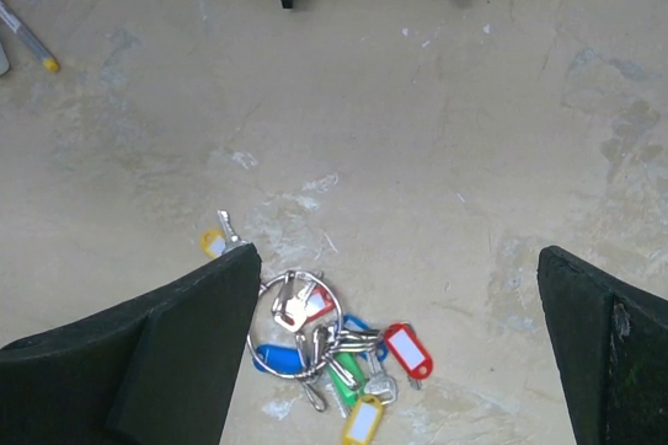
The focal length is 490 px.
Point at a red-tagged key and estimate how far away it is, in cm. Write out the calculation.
Pixel: (416, 360)
Edge pixels: (391, 325), (426, 377)
Span in the image = √((426 − 391)² + (377 − 325)²) = 63 px
Physical span ≈ 4.9 cm
Distance from the camera = focal length × physical span ÷ span in the image = 490 × 4.9 ÷ 63 = 38.1 cm
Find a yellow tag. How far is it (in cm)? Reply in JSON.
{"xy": [213, 244], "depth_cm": 41.7}
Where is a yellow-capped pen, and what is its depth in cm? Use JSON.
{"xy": [49, 65], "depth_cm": 45.5}
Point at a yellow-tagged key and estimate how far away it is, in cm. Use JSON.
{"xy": [361, 425], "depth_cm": 37.7}
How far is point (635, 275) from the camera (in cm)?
37.6
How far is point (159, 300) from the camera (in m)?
0.099
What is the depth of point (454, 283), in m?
0.390
